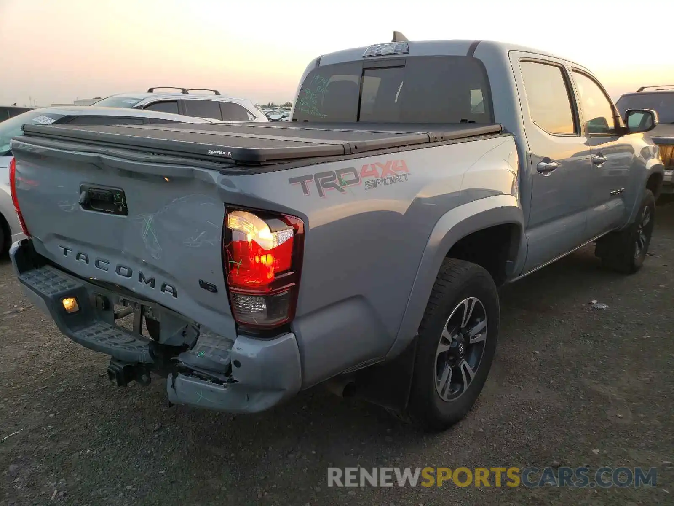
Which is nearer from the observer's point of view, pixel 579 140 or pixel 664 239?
pixel 579 140

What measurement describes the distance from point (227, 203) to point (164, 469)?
4.87 feet

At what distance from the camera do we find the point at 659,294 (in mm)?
4844

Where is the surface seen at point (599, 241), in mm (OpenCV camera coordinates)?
(2670, -114, 5254)

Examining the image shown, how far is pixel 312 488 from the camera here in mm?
2375

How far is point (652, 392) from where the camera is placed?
3.16 meters

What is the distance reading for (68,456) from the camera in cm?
255

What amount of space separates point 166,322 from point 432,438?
151 centimetres

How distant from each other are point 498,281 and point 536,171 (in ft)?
2.39

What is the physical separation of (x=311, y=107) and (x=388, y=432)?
8.75ft

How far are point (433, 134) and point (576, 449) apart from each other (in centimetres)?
174

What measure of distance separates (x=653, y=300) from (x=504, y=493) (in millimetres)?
3207

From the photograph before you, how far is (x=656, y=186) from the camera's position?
5430mm

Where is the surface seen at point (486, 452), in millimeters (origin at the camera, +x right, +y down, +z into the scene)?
(759, 1009, 2615)

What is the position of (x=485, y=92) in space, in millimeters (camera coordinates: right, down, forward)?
(935, -1006, 3238)

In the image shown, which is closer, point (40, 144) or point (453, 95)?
point (40, 144)

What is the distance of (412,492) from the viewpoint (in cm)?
236

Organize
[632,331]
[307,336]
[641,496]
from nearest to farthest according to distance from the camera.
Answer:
[307,336], [641,496], [632,331]

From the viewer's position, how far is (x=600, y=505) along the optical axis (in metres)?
2.28

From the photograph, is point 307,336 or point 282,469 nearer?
point 307,336

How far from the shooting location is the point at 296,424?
285 cm

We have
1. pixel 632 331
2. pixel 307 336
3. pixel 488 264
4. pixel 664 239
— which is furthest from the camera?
pixel 664 239

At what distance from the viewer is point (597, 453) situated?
102 inches
